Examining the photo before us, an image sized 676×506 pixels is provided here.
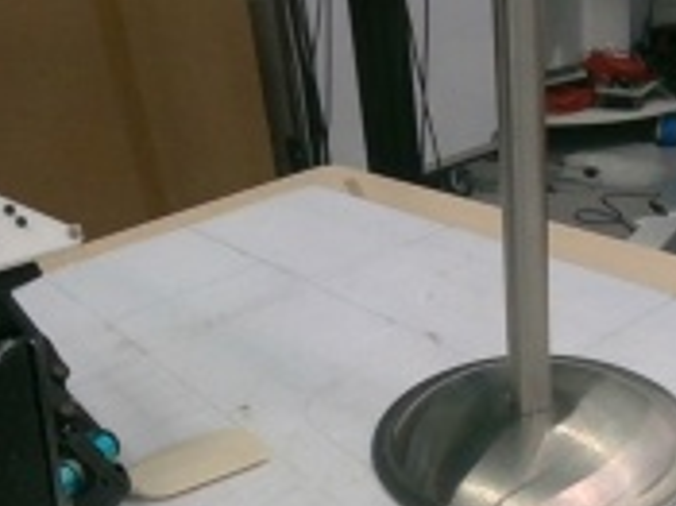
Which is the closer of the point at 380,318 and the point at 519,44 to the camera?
the point at 519,44

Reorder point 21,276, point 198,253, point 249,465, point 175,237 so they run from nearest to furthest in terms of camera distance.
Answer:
point 21,276 → point 249,465 → point 198,253 → point 175,237

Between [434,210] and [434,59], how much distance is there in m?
1.97

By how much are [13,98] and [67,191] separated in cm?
23.6

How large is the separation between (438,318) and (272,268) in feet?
0.52

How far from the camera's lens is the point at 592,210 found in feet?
8.34

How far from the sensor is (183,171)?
2156 mm

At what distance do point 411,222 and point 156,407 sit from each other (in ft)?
0.94

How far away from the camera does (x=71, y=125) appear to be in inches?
78.57

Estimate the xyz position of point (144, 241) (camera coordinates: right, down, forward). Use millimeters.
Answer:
(-163, -9, 718)

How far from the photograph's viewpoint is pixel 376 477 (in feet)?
1.22

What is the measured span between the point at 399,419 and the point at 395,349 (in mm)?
80

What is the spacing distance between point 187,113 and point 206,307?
1.62m

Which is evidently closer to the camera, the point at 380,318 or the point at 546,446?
the point at 546,446

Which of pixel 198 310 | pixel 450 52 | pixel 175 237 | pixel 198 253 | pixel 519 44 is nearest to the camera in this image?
pixel 519 44

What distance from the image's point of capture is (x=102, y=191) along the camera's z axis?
2.06 m

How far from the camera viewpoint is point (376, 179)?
2.652 ft

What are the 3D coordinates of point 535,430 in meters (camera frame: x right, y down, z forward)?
(0.089, 0.080, 0.370)

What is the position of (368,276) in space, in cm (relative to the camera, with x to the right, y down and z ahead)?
(2.2, 1.7, 58.1)

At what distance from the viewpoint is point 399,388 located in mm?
439

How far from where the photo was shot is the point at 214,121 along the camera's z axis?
2.17m

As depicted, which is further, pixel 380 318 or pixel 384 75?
pixel 384 75

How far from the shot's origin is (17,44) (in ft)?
6.24
